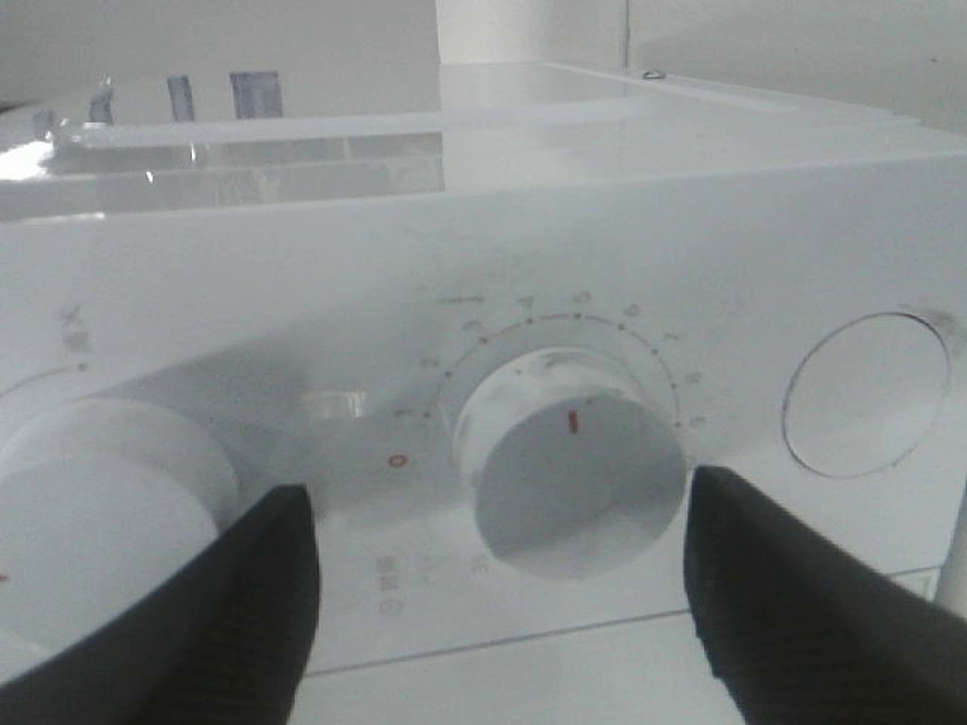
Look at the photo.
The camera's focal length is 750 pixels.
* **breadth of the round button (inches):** 1.4
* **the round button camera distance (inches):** 5.7
